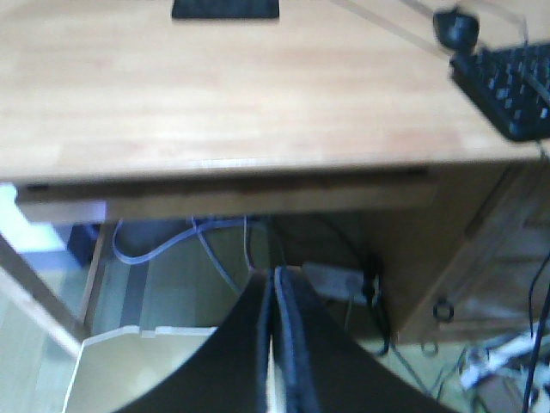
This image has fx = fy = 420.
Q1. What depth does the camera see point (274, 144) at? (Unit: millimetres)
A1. 506 millimetres

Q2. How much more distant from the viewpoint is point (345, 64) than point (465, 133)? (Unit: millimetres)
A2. 95 millimetres

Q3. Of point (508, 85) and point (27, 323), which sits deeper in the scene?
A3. Point (27, 323)

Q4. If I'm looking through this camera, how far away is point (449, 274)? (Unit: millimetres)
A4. 779 millimetres

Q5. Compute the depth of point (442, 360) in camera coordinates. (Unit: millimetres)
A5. 1083 millimetres

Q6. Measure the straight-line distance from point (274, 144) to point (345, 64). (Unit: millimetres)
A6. 199 millimetres

